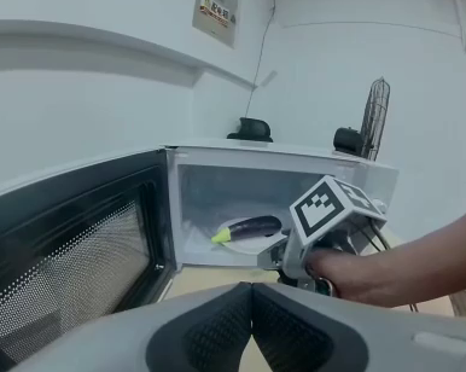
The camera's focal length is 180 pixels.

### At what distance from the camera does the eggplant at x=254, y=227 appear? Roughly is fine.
~398 mm

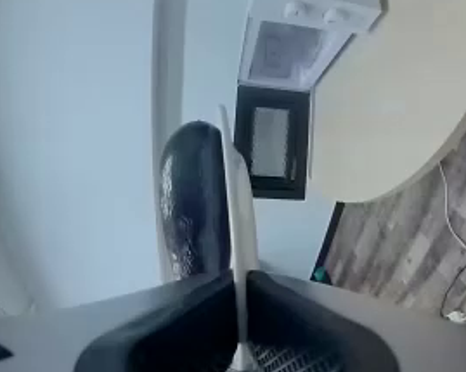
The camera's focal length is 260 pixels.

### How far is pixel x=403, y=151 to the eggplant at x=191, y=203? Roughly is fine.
~387 mm

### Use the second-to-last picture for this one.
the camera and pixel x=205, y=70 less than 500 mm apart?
no

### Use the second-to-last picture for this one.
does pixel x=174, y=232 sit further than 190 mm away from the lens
yes

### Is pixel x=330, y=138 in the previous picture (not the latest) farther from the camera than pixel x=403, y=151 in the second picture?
yes

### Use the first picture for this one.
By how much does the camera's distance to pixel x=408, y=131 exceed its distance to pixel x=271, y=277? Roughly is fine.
~687 mm

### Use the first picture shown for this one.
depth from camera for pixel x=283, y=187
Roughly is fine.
~578 mm

